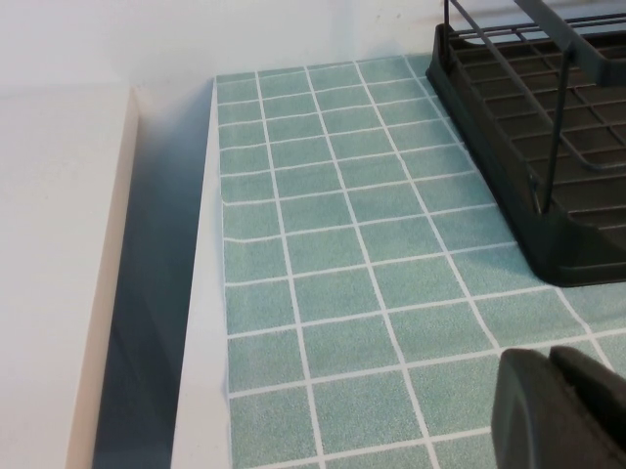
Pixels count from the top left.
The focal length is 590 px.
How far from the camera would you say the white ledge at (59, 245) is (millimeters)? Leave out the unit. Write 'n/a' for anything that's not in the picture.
430
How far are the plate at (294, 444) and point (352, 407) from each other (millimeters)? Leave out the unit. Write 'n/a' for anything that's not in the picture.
n/a
